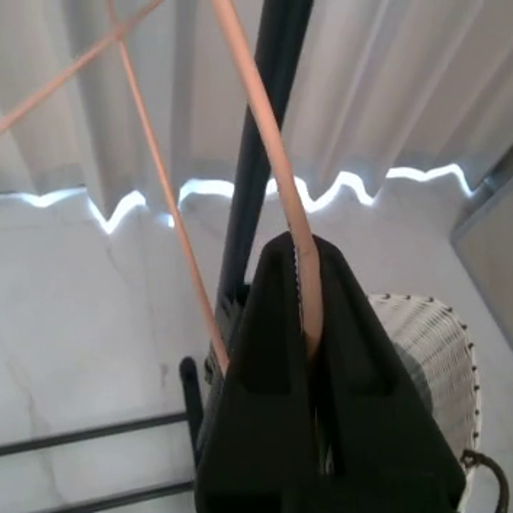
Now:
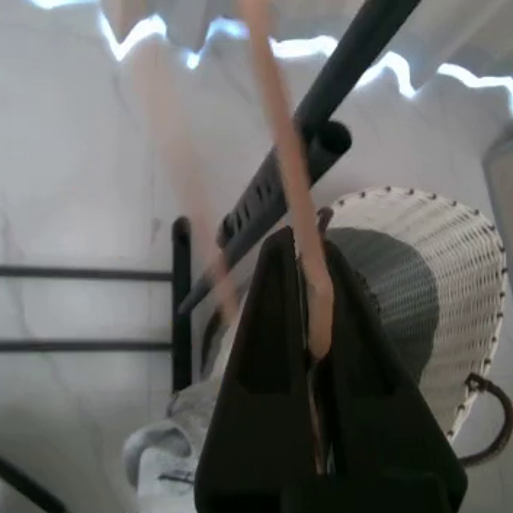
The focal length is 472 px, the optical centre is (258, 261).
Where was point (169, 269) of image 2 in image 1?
[183, 408]
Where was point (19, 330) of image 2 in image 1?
[53, 499]
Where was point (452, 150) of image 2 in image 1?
[420, 238]
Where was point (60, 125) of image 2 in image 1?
[67, 301]
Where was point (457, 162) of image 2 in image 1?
[426, 247]
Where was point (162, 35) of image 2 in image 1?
[142, 205]
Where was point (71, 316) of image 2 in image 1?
[99, 474]
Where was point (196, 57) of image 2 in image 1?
[174, 216]
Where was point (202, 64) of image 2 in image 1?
[180, 221]
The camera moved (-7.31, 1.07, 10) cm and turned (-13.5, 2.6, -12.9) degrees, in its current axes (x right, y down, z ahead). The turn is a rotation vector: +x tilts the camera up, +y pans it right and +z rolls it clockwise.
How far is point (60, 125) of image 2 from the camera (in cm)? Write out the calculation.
Same point in image 1: (67, 301)
Lens distortion: small
Corrected for the turn = (67, 301) rotated by (13.5, -2.6, 12.9) degrees = (46, 142)
Disparity in y = 142 - 125 = 17 px
Pixels from centre = 142 - 261 = -119 px
Depth = (focal length * move down - pixels from centre * move ahead) / disparity = (472 * 1.07 - (-119) * 10) / 17 = (505.04 - (-1190)) / 17 = 1695.04 / 17 = 99.7 cm
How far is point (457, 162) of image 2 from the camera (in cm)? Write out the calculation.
Same point in image 1: (426, 247)
Lens distortion: small
Corrected for the turn = (426, 247) rotated by (13.5, -2.6, 12.9) degrees = (418, 171)
Disparity in x = 418 - 457 = -39 px
Pixels from centre = 418 - 258 = 160 px
Depth = (focal length * move right - pixels from centre * move ahead) / disparity = (472 * (-7.31) - 160 * 10) / (-39) = (-3450.32 - 1600) / (-39) = -5050.32 / (-39) = 129.5 cm
